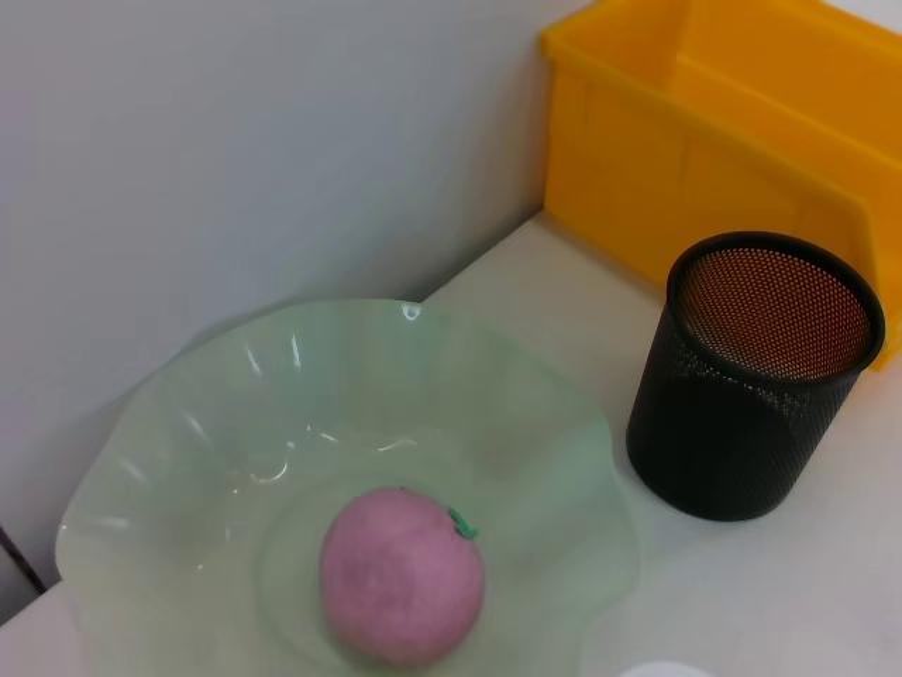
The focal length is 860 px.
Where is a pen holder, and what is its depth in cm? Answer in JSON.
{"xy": [747, 382], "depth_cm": 31.8}
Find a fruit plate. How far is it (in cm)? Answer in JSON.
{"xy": [213, 409], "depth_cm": 37.6}
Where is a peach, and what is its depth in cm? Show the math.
Location: (400, 576)
Edges: (324, 539), (477, 615)
Apparent size = √((477 − 324)² + (615 − 539)²) = 171 px
Real size ≈ 6.4 cm
Distance from the camera = focal length × real size ÷ apparent size = 860 × 6.4 ÷ 171 = 32.2 cm
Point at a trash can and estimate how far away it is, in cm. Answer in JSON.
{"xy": [705, 127], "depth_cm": 39.2}
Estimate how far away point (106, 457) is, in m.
0.34
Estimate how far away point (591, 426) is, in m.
0.36
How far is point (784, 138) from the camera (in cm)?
50.3
